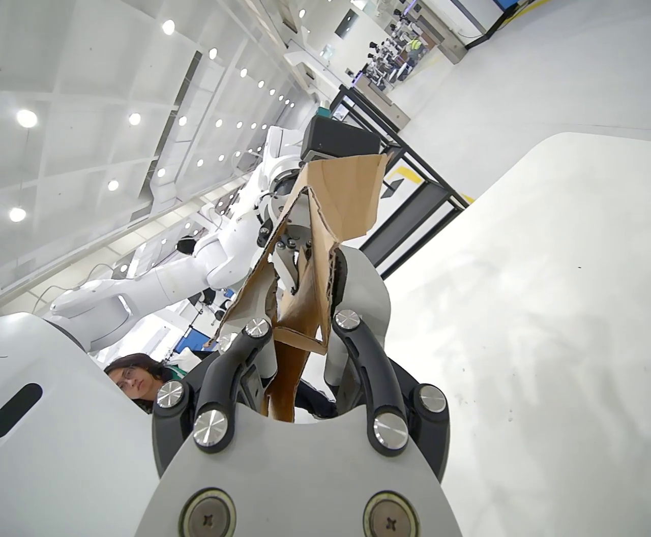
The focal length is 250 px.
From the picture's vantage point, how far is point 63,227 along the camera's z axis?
377.5 cm

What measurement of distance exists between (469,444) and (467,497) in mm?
53

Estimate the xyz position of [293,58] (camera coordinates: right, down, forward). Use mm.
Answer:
(-436, -4547, 5235)

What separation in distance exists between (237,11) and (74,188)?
393.5 cm

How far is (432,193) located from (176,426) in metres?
1.324

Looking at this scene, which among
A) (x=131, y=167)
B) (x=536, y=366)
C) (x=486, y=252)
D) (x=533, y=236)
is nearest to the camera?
(x=536, y=366)

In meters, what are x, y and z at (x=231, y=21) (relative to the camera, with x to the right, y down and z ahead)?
(-1.395, -4.166, 3.960)

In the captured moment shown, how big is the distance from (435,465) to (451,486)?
1.055ft

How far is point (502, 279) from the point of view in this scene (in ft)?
1.201

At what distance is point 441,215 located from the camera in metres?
1.379

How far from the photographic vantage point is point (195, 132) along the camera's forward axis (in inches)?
195.02

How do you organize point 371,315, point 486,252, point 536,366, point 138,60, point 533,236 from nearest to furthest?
point 371,315 < point 536,366 < point 533,236 < point 486,252 < point 138,60

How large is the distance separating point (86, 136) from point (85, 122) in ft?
0.636

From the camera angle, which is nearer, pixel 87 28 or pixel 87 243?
pixel 87 28

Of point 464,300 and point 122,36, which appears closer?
point 464,300

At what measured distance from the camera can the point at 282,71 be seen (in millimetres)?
5621

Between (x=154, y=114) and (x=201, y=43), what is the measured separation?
1.382 metres

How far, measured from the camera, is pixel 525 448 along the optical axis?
9.10 inches

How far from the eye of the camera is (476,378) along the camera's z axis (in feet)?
1.043

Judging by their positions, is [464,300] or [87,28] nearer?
[464,300]

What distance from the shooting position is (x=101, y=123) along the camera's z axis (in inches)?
130.65

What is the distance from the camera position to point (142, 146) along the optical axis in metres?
4.137

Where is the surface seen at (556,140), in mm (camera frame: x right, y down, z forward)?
(440, -224, 402)
